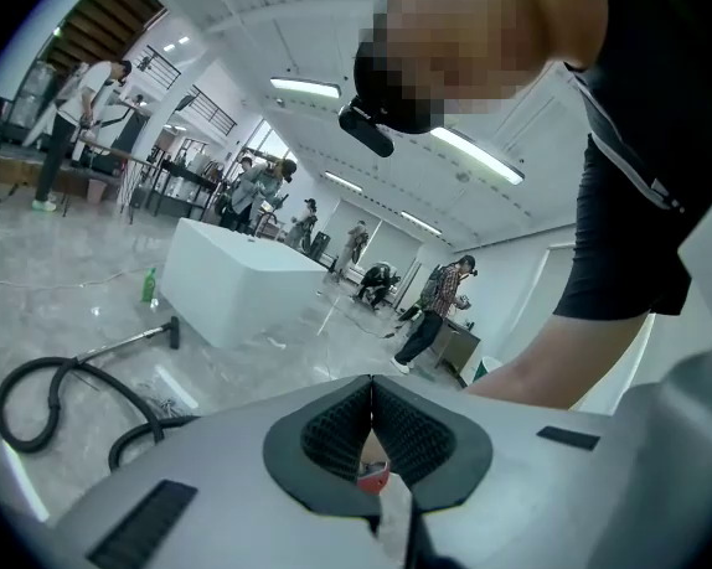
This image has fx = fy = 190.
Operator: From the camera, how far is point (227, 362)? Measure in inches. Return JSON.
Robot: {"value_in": 39.2}
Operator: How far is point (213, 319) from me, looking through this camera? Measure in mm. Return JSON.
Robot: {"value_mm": 1020}
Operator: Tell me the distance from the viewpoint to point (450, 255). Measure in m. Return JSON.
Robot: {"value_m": 4.844}
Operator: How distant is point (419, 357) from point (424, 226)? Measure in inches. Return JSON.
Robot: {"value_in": 132.4}
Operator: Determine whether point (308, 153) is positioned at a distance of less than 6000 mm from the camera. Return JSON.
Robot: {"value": true}
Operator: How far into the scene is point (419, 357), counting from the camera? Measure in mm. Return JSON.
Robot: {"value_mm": 2793}
